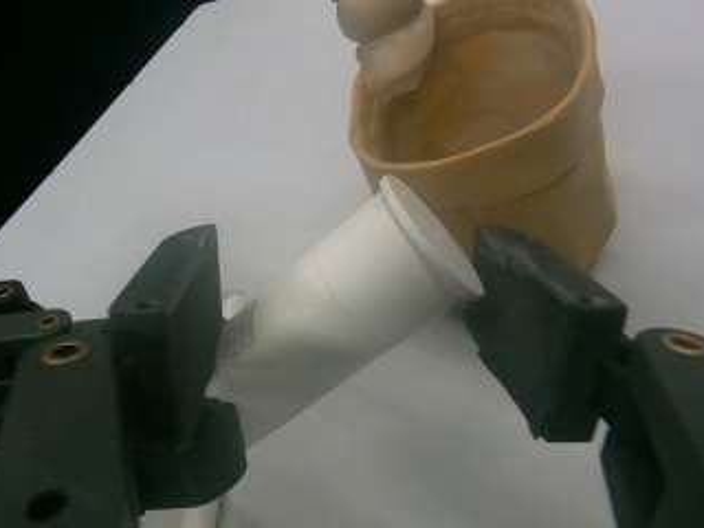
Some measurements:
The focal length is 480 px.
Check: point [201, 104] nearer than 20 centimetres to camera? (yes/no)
No.
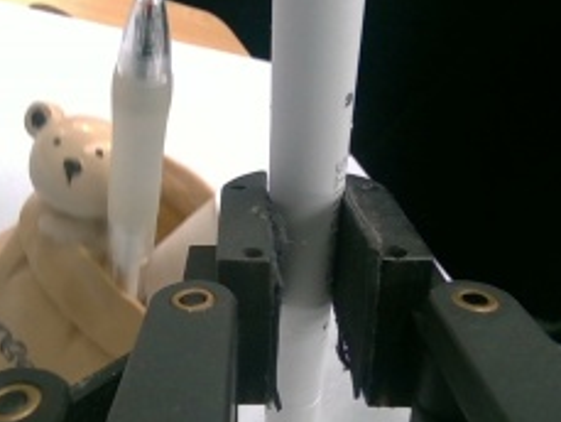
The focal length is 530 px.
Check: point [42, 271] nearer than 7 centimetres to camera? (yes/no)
No.
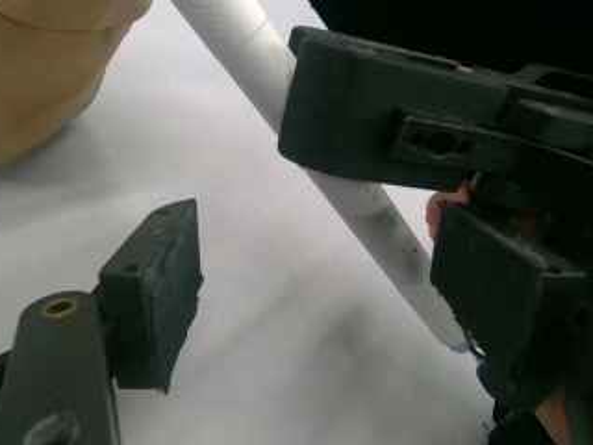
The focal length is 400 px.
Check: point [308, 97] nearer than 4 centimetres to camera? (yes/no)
No.
